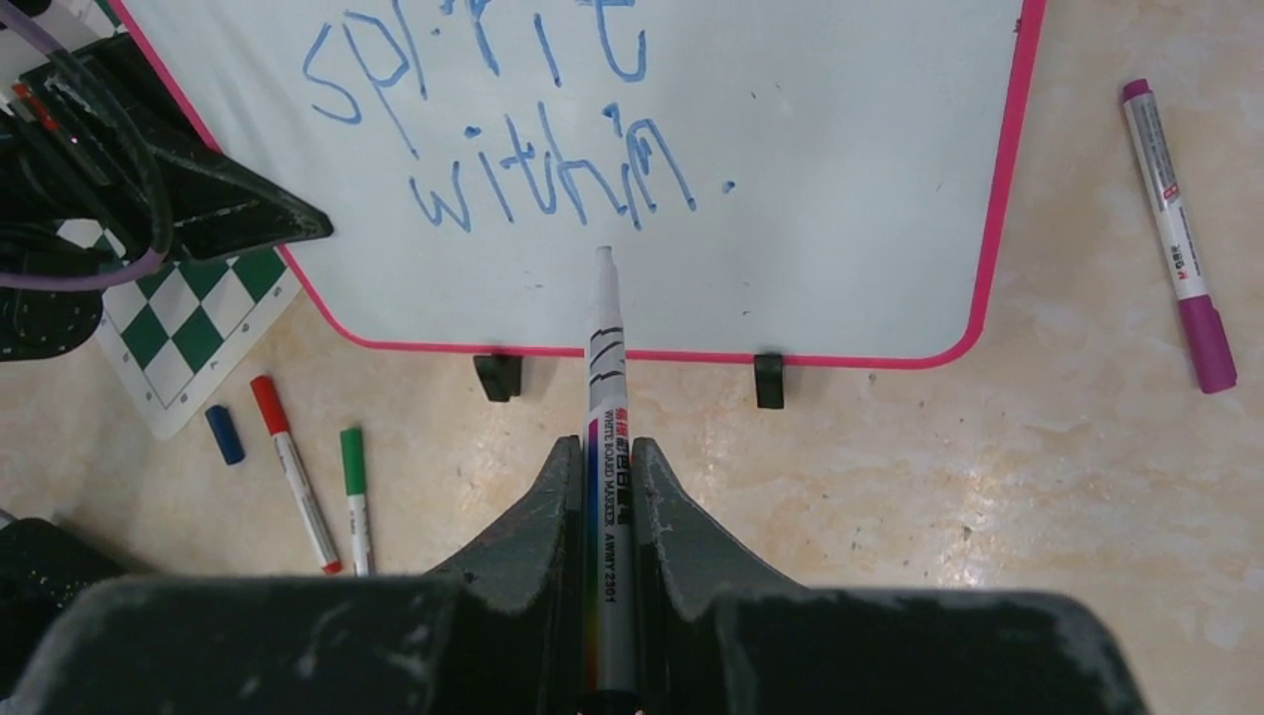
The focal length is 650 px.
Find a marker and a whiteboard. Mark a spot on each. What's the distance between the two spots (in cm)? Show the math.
Marker: pixel (1200, 319), depth ≈ 26.8 cm
Whiteboard: pixel (765, 142), depth ≈ 22.8 cm
Difference in the image plane ≈ 20.1 cm
Depth difference = 26.8 - 22.8 = 4.0 cm
Straight-line distance = √(difference in the image plane² + depth difference²) = √(20.1² + 4.0²) = 20.5 cm
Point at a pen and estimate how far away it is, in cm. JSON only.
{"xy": [354, 438], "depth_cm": 40.5}
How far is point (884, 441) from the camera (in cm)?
31.4
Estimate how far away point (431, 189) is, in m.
0.29
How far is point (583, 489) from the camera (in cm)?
10.8
